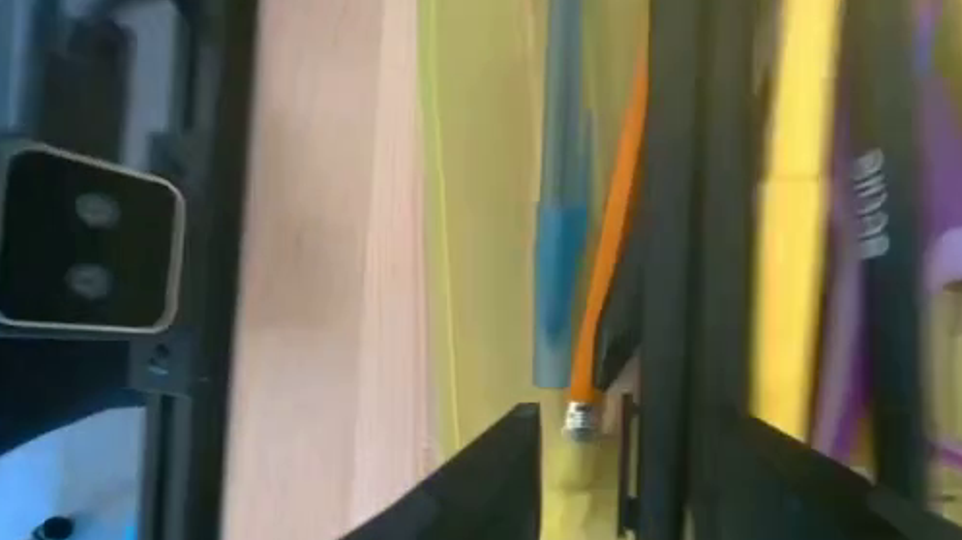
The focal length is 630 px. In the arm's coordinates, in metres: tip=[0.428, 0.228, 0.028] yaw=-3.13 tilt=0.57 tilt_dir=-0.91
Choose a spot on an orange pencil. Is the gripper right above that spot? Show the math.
Orange pencil: at (616, 219)
Going straight down, the gripper lands at: (645, 433)
Gap right in the image ≈ -0.007 m
Gap up in the image ≈ 0.044 m
Image right, in the arm's axes = (cos(yaw), sin(yaw)) = (cos(-3.13), sin(-3.13)) = (-1.000, -0.012)
Image up, in the arm's axes = (-sin(yaw), cos(yaw)) = (0.012, -1.000)
Move = gap right · image right + gap up · image up = -0.007 · (-1.000, -0.012) + 0.044 · (0.012, -1.000) = (0.008, -0.044) m
New position = tip + move = (0.428, 0.228) + (0.008, -0.044) = (0.436, 0.184) m
Distance to move = √(0.008² + (-0.044)²) = 0.045 m
Lined up (within 0.02 m)? 0.045 ≥ 0.02, so no
